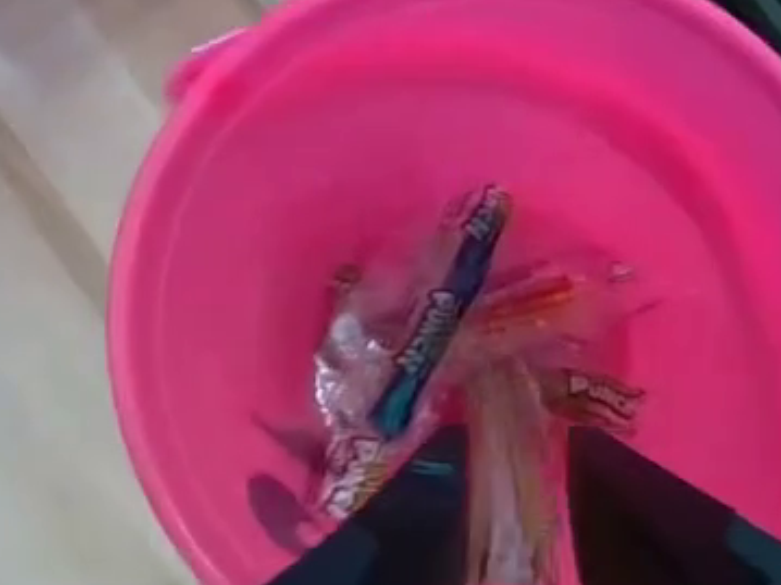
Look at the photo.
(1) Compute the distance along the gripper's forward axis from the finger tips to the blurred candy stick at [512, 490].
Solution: 8.5 centimetres.
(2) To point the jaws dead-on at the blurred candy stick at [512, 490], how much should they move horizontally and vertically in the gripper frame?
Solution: 0.3 centimetres to the right / 5.8 centimetres down.
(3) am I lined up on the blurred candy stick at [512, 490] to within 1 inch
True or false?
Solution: False.
